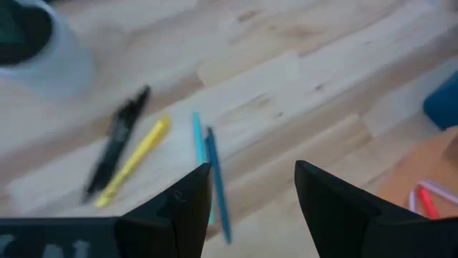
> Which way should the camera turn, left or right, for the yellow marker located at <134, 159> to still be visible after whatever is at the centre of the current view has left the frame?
left
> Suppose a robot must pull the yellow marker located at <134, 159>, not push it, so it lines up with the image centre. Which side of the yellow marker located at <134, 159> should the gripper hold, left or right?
right
